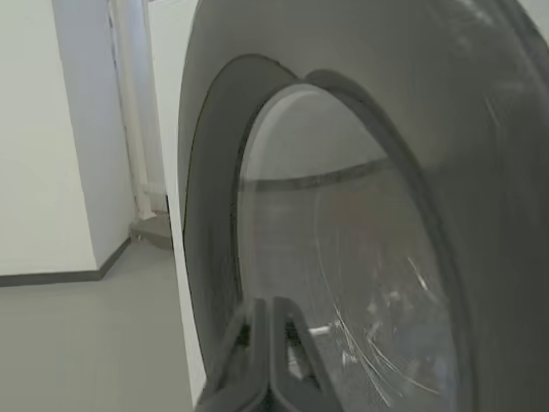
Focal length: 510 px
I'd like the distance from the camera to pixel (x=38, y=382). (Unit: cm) about 101.2 cm
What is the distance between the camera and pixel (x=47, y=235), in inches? about 59.2 in
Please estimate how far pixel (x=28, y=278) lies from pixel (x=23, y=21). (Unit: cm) about 76.5 cm
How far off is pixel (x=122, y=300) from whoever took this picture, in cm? about 139.0 cm
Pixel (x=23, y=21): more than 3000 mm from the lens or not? nope
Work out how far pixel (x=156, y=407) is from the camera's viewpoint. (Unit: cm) about 91.1 cm
